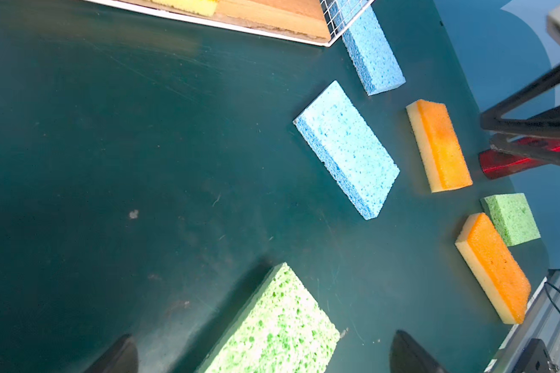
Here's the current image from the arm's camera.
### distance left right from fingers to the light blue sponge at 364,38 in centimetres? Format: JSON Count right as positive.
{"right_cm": 12.7}

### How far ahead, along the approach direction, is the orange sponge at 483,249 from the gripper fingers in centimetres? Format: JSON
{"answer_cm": 21.8}

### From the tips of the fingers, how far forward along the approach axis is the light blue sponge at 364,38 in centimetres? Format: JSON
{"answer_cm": 32.1}

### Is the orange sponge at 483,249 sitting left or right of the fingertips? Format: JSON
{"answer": "right"}

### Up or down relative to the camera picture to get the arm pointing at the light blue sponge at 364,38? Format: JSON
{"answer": "up"}

